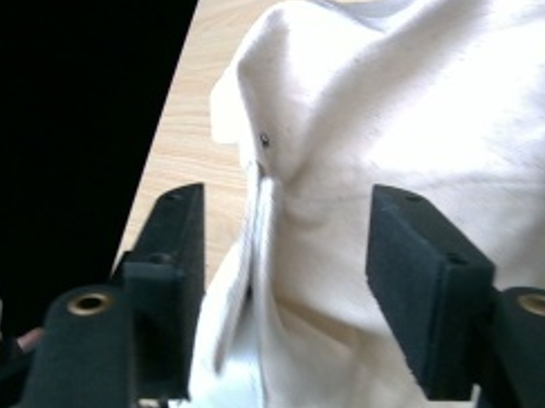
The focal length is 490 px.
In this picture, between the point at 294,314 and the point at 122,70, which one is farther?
the point at 122,70

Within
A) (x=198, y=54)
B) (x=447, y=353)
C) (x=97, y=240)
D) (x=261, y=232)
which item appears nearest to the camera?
(x=447, y=353)

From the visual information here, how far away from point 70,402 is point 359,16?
14.5 cm

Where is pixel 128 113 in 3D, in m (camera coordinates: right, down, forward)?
(-0.372, -0.235, 1.236)

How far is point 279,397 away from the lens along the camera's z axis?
0.147m

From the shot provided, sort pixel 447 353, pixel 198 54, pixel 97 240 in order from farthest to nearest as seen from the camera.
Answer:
pixel 97 240 → pixel 198 54 → pixel 447 353

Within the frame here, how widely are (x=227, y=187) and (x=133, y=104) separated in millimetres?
840

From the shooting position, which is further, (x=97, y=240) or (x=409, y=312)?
(x=97, y=240)

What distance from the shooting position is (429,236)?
0.268 ft

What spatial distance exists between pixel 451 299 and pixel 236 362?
0.084m

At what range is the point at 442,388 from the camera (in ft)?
0.261

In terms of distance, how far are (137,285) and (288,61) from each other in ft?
0.369

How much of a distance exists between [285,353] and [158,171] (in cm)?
47.9

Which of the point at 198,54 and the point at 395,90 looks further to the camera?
the point at 198,54

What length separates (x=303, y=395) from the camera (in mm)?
152

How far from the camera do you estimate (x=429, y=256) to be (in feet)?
0.254

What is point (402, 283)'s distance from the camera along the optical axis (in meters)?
0.088

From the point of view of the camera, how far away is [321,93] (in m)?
0.161

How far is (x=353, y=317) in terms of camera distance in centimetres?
15.3

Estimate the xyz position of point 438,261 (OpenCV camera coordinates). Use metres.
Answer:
(0.025, 0.009, 0.074)

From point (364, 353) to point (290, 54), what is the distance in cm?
10.2

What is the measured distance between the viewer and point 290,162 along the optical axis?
6.54 inches

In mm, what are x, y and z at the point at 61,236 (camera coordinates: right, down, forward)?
(-492, 76, 1112)
